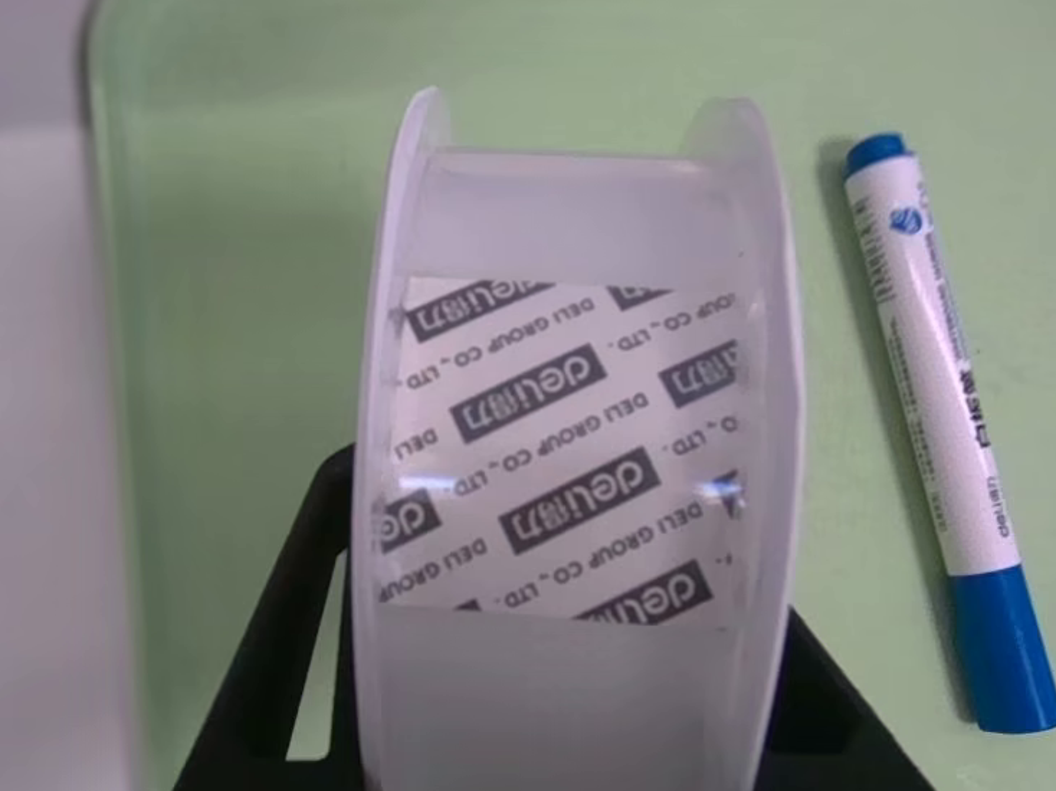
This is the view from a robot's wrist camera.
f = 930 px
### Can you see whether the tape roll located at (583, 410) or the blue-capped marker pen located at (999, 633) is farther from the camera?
the blue-capped marker pen

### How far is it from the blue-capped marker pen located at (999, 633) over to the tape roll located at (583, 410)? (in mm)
approx. 150 mm

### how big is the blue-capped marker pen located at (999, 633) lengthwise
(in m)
approx. 0.145 m

